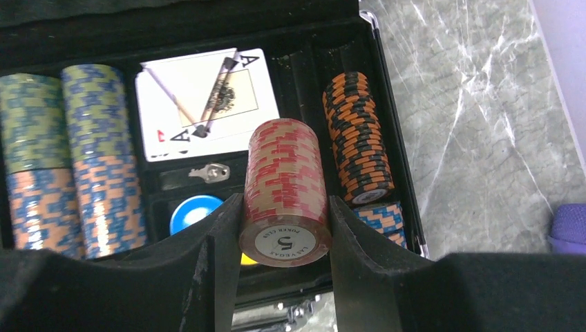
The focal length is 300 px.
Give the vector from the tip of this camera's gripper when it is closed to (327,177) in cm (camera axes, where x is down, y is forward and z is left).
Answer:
(-0.8, 9.1, -2.9)

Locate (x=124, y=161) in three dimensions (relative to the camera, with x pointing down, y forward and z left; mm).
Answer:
(-2, 212, 124)

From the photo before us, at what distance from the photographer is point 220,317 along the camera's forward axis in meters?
0.099

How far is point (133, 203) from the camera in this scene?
0.695 feet

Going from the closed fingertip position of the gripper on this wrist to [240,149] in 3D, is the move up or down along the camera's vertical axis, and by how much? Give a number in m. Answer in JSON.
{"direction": "up", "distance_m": 0.030}

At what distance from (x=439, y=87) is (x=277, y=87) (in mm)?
148

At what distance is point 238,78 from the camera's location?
0.230 m

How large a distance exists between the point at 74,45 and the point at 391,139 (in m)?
0.239

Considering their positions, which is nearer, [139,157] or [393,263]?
[393,263]

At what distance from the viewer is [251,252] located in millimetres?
131

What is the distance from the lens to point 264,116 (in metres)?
0.230

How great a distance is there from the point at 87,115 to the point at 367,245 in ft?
0.690

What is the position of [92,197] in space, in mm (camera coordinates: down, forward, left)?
(22, 199, 138)

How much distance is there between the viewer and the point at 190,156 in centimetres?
22.6

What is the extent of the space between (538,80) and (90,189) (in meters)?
0.386

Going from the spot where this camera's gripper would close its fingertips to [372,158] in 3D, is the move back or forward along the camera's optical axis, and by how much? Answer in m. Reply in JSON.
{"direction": "forward", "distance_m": 0.067}

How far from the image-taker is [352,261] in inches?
3.25

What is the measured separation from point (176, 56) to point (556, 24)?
1.133 ft

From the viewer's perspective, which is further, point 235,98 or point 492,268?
point 235,98

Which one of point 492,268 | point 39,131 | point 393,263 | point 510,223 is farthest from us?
point 510,223

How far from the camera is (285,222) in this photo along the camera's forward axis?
119mm

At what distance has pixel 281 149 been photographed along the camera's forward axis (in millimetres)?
145

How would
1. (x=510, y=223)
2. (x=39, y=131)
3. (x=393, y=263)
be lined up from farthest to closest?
(x=510, y=223)
(x=39, y=131)
(x=393, y=263)

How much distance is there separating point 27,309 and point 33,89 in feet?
0.787

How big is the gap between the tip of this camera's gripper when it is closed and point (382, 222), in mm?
91

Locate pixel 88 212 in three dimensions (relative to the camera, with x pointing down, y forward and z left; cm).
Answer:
(3.2, 19.9, 14.1)

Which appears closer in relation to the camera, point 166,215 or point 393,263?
point 393,263
